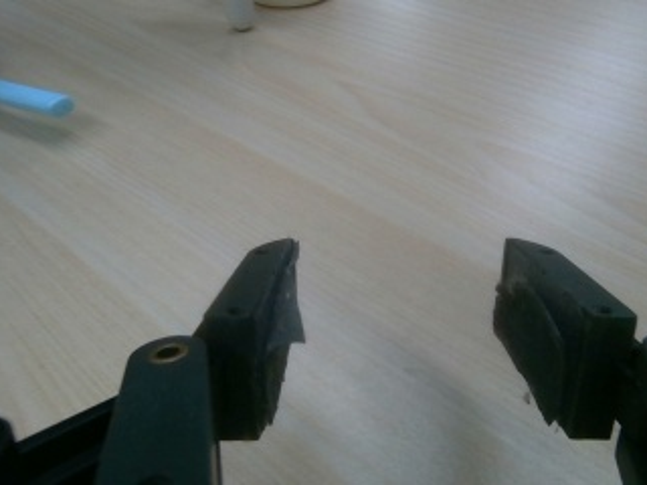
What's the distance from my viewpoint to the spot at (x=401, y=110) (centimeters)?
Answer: 21.4 centimeters
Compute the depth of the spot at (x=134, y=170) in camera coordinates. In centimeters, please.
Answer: 19.3 centimeters
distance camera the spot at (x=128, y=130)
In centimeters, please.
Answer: 21.3 centimeters
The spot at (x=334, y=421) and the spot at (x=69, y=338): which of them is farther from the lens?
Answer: the spot at (x=69, y=338)
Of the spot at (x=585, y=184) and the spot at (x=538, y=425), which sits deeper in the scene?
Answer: the spot at (x=585, y=184)
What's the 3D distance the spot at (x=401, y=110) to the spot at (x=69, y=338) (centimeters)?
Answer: 16.7 centimeters
